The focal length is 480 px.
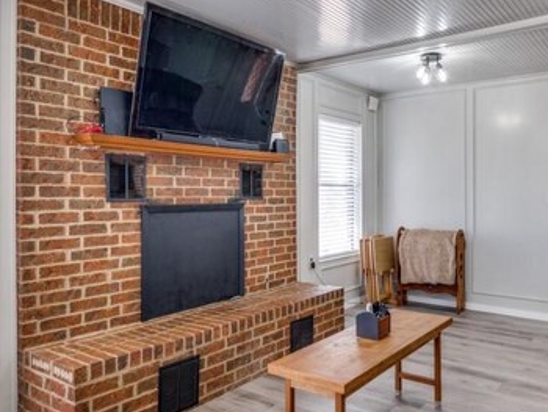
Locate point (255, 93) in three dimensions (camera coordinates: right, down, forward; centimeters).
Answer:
(-11, -81, 349)

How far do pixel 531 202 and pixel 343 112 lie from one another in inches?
80.1

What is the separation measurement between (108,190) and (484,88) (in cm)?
356

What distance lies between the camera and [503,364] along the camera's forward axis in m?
3.17

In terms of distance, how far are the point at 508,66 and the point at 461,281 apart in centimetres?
207

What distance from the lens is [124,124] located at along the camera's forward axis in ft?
9.78

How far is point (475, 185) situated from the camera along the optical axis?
182 inches

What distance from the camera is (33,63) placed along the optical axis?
8.86ft

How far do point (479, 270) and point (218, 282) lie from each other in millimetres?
2662

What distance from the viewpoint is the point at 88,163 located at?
2.89 meters

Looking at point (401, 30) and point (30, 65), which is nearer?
point (30, 65)

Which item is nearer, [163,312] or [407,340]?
[407,340]

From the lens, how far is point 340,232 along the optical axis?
16.1ft

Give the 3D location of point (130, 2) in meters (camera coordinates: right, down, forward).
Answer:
(-0.83, -1.23, 3.04)

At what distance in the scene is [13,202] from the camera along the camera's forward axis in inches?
105

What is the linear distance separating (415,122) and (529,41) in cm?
185

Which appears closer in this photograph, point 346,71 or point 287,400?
point 287,400

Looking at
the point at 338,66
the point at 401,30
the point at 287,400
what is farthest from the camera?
the point at 338,66

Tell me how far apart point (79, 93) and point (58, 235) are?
0.78m

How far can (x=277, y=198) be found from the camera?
162 inches

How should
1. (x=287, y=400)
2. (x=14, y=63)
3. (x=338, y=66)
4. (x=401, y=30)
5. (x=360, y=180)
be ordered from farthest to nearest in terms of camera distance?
(x=360, y=180), (x=338, y=66), (x=401, y=30), (x=14, y=63), (x=287, y=400)

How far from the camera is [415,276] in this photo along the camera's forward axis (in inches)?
183

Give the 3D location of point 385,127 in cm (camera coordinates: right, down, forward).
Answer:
(128, -89, 532)
